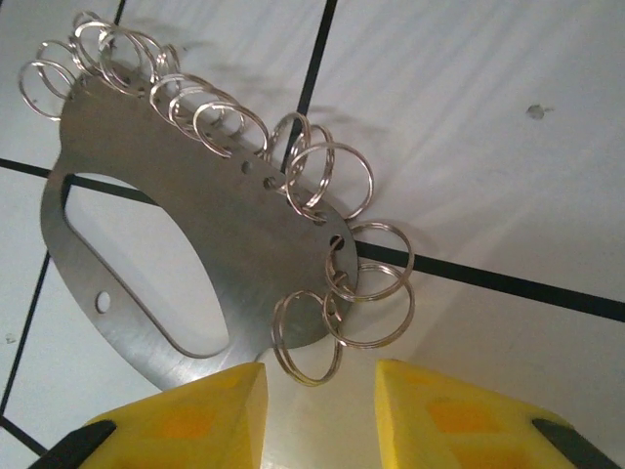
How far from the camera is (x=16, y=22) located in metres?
0.195

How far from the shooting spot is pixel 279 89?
12.1cm

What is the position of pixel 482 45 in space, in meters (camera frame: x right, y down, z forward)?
(0.044, -0.049, 0.098)

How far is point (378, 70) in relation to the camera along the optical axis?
109 millimetres

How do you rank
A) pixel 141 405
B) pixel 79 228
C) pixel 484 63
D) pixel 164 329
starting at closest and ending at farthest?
1. pixel 141 405
2. pixel 484 63
3. pixel 164 329
4. pixel 79 228

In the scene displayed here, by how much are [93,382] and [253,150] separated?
9.9cm

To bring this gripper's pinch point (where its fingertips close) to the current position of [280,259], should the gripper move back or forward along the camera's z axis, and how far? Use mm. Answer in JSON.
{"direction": "forward", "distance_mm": 17}

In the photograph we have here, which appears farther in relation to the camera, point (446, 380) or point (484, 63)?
point (484, 63)

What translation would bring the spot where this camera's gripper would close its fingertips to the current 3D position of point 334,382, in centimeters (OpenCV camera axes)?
(0.4, 0.3, 0.7)

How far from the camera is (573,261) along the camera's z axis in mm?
83

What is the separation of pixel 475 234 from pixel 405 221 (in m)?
0.017

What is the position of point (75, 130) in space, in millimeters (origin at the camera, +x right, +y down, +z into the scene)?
(-99, -45, 159)

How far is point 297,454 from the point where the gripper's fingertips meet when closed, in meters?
0.025

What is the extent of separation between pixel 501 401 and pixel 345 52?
3.89 inches

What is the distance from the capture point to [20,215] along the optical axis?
168mm

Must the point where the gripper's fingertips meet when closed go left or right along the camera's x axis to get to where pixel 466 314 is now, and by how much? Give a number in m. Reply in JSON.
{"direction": "right", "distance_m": 0.034}

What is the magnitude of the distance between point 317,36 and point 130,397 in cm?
13.2

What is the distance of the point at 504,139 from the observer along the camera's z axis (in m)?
0.092

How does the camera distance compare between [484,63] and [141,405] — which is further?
[484,63]

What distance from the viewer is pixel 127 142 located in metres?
0.145

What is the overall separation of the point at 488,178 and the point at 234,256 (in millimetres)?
73

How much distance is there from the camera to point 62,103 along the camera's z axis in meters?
0.169

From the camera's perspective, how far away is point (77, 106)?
0.528 ft

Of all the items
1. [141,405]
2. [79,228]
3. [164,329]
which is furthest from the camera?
[79,228]

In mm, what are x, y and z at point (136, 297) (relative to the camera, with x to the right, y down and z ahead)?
(-61, 20, 133)

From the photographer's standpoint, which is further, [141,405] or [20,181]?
[20,181]

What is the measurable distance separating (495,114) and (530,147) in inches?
0.46
